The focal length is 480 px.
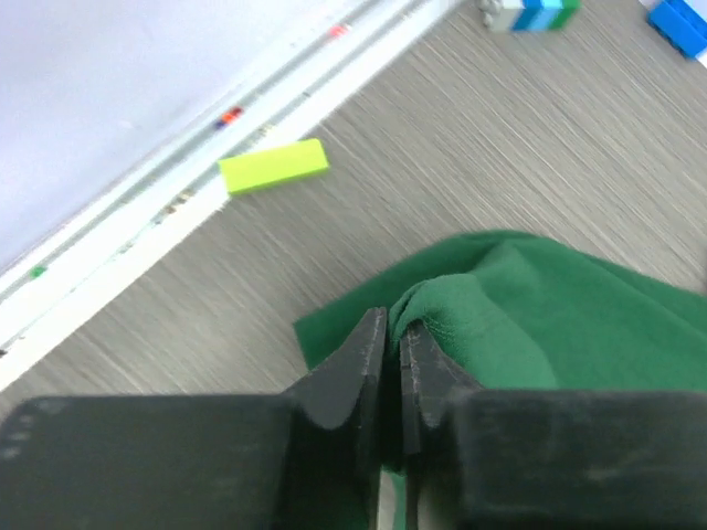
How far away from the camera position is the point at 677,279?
394mm

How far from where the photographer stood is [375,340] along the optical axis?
11.5 centimetres

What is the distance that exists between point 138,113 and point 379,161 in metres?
0.17

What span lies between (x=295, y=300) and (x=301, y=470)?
313mm

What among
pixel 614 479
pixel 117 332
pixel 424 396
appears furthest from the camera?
pixel 117 332

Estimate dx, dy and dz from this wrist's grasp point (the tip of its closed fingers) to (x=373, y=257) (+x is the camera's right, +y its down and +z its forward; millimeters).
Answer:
(5, -24, 216)

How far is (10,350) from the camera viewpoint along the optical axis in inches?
12.95

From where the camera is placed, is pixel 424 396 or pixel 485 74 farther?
pixel 485 74

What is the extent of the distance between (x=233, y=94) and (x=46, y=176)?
0.14m

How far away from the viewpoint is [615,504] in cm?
2.8

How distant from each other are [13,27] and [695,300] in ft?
1.63

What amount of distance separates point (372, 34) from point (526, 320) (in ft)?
0.89

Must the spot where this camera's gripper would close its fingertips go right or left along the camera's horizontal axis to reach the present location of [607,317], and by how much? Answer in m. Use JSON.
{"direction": "right", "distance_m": 0.197}

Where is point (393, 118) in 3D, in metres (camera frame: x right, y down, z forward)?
(0.034, -0.121, 0.392)

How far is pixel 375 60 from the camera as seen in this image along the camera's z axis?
0.40m

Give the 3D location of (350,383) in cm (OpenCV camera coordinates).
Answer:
(0.0, 2.2, 8.9)

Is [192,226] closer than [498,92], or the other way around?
[192,226]

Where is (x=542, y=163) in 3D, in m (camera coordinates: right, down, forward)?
(0.165, -0.088, 0.401)

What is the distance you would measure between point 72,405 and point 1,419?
0.35 metres

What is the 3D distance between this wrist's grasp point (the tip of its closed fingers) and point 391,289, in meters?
0.20

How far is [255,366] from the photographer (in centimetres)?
33.9

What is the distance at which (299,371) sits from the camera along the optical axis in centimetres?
34.1

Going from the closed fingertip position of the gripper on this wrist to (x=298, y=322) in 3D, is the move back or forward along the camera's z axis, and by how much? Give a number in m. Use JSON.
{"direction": "forward", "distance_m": 0.198}

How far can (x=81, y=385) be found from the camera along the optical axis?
324mm

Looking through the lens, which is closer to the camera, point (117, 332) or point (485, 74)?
point (117, 332)

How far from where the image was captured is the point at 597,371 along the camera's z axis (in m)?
0.36

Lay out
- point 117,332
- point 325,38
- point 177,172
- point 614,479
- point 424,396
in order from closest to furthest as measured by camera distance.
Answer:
point 614,479
point 424,396
point 117,332
point 177,172
point 325,38
